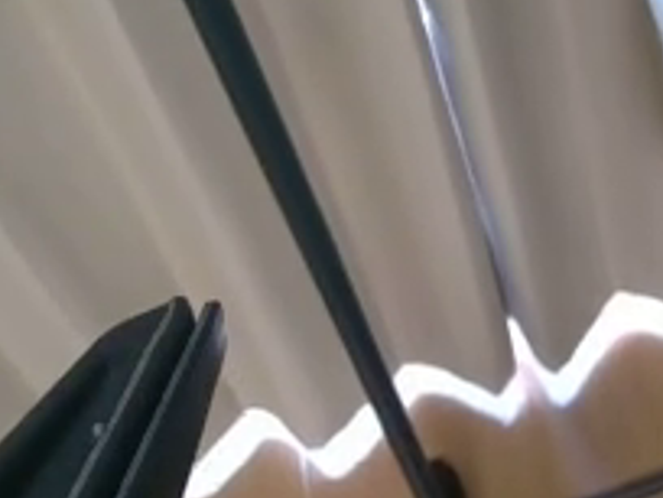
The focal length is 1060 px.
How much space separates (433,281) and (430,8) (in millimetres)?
272

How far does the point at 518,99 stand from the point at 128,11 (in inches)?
11.61

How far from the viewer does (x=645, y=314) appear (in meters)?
1.076

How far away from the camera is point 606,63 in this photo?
836mm

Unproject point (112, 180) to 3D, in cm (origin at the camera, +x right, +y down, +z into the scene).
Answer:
(-15.6, -4.7, 83.0)

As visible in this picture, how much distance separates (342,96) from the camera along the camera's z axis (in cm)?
81.7

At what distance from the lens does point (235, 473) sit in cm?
116.2

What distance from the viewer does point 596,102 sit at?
0.863 metres

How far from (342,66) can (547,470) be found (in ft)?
1.590

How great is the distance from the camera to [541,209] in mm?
924

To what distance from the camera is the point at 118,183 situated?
32.76 inches

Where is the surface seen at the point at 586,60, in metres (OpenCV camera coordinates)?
(0.201, -0.148, 0.831)

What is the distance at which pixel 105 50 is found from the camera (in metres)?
0.758

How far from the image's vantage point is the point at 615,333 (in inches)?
43.59

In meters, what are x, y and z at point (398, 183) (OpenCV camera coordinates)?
(0.056, -0.051, 0.874)

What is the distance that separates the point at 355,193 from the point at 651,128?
25.7 centimetres
